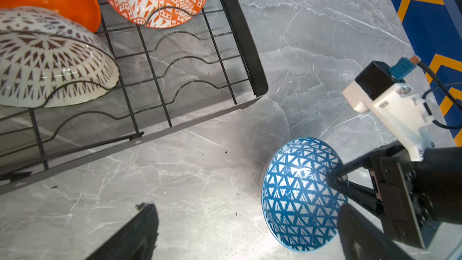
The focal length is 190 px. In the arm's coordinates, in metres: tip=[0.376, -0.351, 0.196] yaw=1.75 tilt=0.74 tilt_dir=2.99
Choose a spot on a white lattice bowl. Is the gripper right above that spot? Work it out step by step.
White lattice bowl: pixel (54, 64)
Going straight down, the gripper lands at: (211, 176)
Gap right in the picture ≈ -0.183 m
Gap up in the picture ≈ 0.123 m
Picture right, in the arm's axes = (cos(yaw), sin(yaw)) = (cos(1.75), sin(1.75)) = (-0.178, 0.984)
Picture up, in the arm's axes = (-sin(yaw), cos(yaw)) = (-0.984, -0.178)
Move = gap right × picture right + gap up × picture up = -0.183 × (-0.178, 0.984) + 0.123 × (-0.984, -0.178) = (-0.088, -0.202) m
New position = tip + move = (0.376, -0.351) + (-0.088, -0.202) = (0.288, -0.553) m
Length of the move = √((-0.088)² + (-0.202)²) = 0.220 m
Lined up (within 0.02 m)? 0.220 ≥ 0.02, so no
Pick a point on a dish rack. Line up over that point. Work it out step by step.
Dish rack: pixel (192, 70)
Going straight down, the gripper lands at: (211, 176)
Gap right in the picture ≈ -0.034 m
Gap up in the picture ≈ 0.143 m
Picture right, in the arm's axes = (cos(yaw), sin(yaw)) = (cos(1.75), sin(1.75)) = (-0.178, 0.984)
Picture up, in the arm's axes = (-sin(yaw), cos(yaw)) = (-0.984, -0.178)
Move = gap right × picture right + gap up × picture up = -0.034 × (-0.178, 0.984) + 0.143 × (-0.984, -0.178) = (-0.135, -0.059) m
New position = tip + move = (0.376, -0.351) + (-0.135, -0.059) = (0.241, -0.410) m
Length of the move = √((-0.135)² + (-0.059)²) = 0.147 m
Lined up to begin with (within 0.02 m)? 0.147 ≥ 0.02, so no
